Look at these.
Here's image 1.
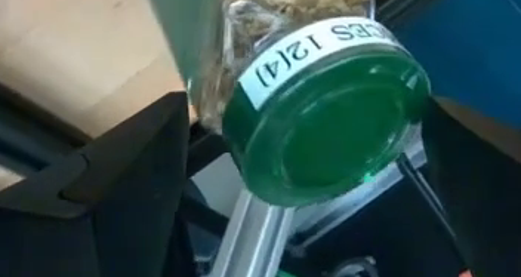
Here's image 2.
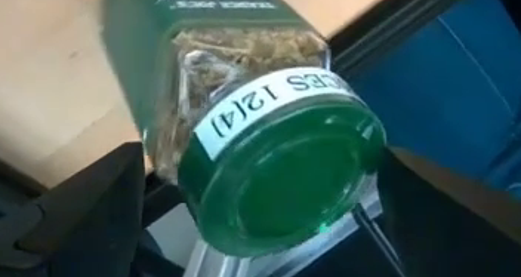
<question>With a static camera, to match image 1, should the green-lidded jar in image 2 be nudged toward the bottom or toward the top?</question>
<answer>Toward the top.</answer>
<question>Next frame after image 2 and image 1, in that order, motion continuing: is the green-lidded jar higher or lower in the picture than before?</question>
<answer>Higher.</answer>
